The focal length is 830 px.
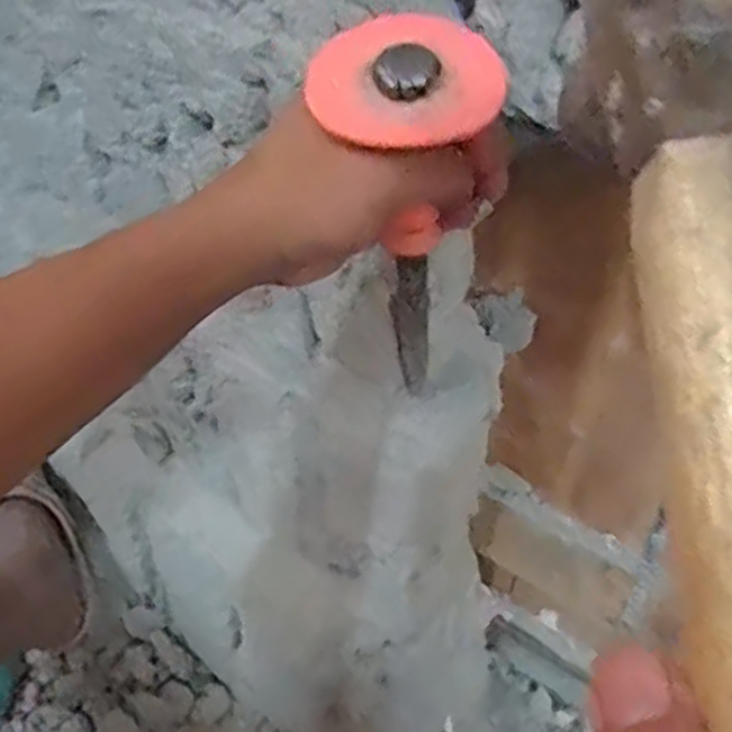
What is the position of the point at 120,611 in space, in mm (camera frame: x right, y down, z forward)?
(-262, 262, 891)

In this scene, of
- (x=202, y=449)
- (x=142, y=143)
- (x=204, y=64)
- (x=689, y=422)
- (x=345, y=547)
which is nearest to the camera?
(x=689, y=422)

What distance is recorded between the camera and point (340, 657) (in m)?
0.72

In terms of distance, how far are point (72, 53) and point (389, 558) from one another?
411 millimetres

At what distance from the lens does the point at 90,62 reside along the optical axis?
21.06 inches

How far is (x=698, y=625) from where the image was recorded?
154 mm

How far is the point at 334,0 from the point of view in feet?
1.30

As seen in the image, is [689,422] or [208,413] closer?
[689,422]

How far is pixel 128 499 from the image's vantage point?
836 mm

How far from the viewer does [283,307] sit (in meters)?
0.56

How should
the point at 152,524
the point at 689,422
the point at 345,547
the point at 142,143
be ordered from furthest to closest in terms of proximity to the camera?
the point at 152,524 > the point at 345,547 > the point at 142,143 > the point at 689,422

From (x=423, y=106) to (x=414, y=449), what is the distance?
0.26 meters

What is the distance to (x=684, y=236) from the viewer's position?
15.5 cm

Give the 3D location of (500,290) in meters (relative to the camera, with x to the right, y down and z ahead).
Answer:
(0.102, -0.057, 0.625)

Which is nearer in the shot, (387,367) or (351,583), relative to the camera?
(387,367)

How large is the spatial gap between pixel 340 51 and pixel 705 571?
24.2 centimetres

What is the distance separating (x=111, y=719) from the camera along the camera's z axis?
84.9 centimetres

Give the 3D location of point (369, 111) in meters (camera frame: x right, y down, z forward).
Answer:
(0.001, -0.093, 0.305)

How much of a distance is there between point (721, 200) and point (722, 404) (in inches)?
1.49

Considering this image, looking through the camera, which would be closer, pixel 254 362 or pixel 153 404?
pixel 254 362

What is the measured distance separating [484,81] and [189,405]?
0.45 meters

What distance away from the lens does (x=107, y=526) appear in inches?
33.71

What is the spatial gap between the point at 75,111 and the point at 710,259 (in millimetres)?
545
